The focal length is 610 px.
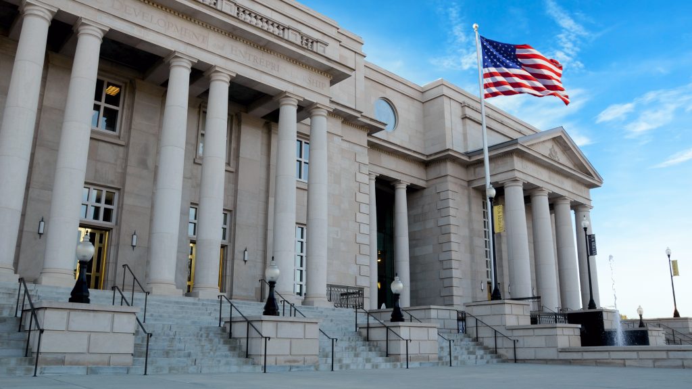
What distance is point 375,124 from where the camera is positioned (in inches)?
1300

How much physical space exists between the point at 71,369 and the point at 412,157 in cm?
2846

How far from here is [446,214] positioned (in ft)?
124

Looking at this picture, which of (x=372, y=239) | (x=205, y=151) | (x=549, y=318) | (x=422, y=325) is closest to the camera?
(x=422, y=325)

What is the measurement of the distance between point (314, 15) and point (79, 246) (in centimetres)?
2186

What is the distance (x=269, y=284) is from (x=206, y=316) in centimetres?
322

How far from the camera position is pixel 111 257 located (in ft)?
74.9

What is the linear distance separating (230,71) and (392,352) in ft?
41.0

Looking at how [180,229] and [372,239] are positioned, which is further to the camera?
[372,239]

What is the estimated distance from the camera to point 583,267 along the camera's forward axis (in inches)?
1697

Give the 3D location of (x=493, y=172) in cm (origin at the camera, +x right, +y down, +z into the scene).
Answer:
(913, -138, 3781)

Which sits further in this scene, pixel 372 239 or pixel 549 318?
pixel 372 239

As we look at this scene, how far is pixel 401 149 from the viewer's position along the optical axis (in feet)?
122

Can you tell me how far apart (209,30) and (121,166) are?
20.8 ft

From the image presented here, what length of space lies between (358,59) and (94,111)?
51.3ft

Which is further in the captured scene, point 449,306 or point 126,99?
point 449,306

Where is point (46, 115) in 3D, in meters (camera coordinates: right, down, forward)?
(-10.98, -2.90, 22.39)

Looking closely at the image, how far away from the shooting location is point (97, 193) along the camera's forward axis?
23422 millimetres

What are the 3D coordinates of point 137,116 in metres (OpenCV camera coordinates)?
(-8.44, -3.17, 24.73)

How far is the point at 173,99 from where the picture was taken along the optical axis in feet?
73.0

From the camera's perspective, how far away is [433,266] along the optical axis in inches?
1487

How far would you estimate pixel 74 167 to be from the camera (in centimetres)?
1908

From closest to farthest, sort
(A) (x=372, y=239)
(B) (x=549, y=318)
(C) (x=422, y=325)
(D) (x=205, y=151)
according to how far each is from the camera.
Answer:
(C) (x=422, y=325)
(D) (x=205, y=151)
(B) (x=549, y=318)
(A) (x=372, y=239)
